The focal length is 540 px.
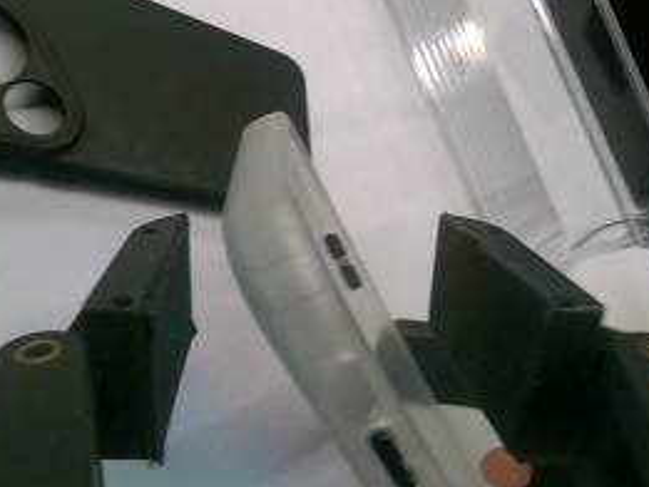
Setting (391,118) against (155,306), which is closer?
(155,306)

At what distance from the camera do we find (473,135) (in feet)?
1.124

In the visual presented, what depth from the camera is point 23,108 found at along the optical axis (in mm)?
157

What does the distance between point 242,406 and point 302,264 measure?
0.138 m

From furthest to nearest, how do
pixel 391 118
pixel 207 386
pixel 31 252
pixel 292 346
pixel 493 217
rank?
pixel 493 217
pixel 391 118
pixel 207 386
pixel 31 252
pixel 292 346

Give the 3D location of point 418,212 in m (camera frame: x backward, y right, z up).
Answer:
(-0.288, 0.048, 0.016)

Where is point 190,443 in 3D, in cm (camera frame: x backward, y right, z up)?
(-17.3, -4.4, -6.6)

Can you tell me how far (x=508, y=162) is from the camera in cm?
36.2

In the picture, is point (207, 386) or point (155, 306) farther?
point (207, 386)

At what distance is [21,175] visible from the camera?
15.8cm

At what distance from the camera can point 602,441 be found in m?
0.075

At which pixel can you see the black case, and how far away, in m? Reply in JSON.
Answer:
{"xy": [105, 90], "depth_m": 0.175}

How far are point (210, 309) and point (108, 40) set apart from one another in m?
0.101

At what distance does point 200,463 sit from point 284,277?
133mm

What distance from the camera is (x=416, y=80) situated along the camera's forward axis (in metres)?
0.319

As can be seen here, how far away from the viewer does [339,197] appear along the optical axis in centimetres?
25.2

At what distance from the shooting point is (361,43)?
0.295 metres

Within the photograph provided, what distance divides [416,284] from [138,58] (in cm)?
16.4
